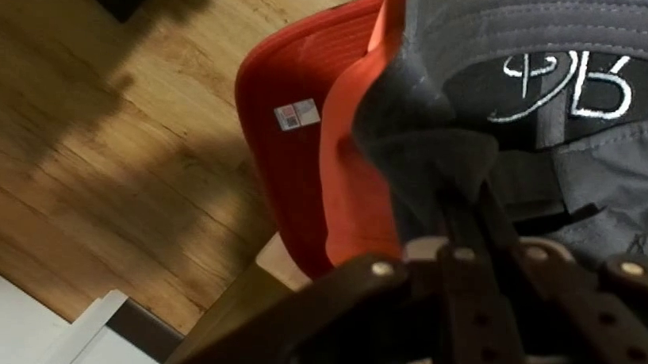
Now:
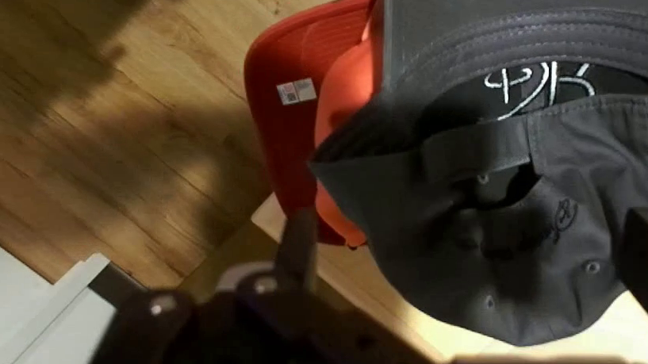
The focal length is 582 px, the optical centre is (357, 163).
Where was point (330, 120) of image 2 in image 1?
[336, 148]
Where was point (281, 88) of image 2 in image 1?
[279, 111]
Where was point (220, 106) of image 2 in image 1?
[232, 132]
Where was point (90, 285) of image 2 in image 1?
[108, 323]
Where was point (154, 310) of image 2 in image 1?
on the gripper
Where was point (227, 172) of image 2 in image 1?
[243, 200]
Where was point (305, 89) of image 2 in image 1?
[307, 111]
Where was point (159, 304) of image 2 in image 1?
on the gripper
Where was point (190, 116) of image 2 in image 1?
[202, 143]
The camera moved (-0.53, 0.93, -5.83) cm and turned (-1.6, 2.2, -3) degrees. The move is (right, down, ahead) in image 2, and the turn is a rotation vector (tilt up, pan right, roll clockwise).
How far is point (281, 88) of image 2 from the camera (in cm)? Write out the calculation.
In image 1: (279, 111)
Lens distortion: small
Without the rotation = (279, 111) rotated by (1.6, -2.2, 3) degrees = (259, 90)
Shift in x = 259 − 281 = -22 px
Pixels from centre = 259 − 357 = -98 px
Depth = (focal length × move right − pixels from centre × move ahead) / shift = (582 × (-0.53) − (-98) × (-5.83)) / (-22) = (-308.46 − 571.34) / (-22) = -879.8 / (-22) = 40.0 cm
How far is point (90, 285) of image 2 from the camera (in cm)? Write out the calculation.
In image 1: (108, 323)
Lens distortion: small
Without the rotation = (108, 323) rotated by (1.6, -2.2, 3) degrees = (75, 294)
Shift in x = 75 − 90 = -15 px
Pixels from centre = 75 − 357 = -282 px
Depth = (focal length × move right − pixels from centre × move ahead) / shift = (582 × (-0.53) − (-282) × (-5.83)) / (-15) = (-308.46 − 1644.06) / (-15) = -1952.52 / (-15) = 130.2 cm
